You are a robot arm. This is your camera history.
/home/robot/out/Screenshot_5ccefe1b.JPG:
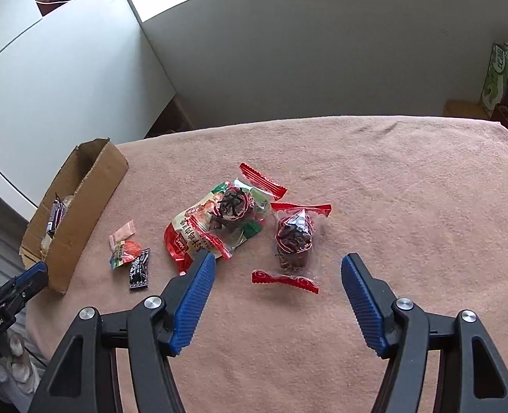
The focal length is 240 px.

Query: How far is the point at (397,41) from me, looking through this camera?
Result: Approximately 459 mm
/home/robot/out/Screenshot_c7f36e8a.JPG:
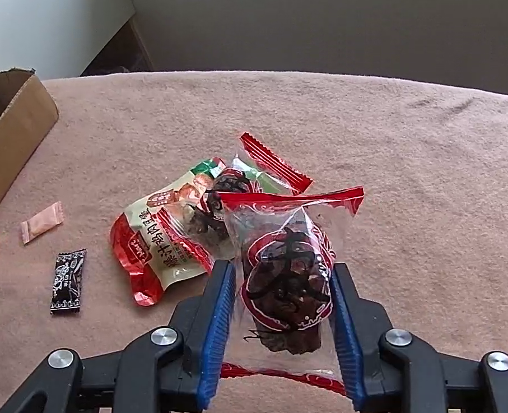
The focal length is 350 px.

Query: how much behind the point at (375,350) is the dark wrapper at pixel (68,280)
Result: Approximately 146 mm
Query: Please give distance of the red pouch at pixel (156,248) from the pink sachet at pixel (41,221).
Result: Approximately 131 mm
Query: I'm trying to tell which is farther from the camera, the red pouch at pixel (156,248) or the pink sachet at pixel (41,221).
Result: The pink sachet
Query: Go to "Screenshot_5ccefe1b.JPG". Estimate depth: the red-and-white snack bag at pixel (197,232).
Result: Approximately 233 mm
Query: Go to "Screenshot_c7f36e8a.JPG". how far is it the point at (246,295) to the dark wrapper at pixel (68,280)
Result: Approximately 176 mm
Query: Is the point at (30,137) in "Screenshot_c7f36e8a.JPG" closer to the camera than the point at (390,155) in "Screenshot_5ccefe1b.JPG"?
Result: No
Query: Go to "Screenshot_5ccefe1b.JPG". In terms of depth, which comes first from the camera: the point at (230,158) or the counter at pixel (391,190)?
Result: The counter at pixel (391,190)
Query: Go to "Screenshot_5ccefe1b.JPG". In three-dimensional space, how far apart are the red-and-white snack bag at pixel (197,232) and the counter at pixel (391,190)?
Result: Approximately 196 mm
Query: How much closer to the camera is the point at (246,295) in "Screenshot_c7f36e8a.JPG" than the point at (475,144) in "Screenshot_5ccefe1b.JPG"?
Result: 84 mm
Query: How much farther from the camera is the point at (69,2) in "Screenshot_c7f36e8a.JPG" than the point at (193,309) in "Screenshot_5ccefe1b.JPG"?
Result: 459 mm
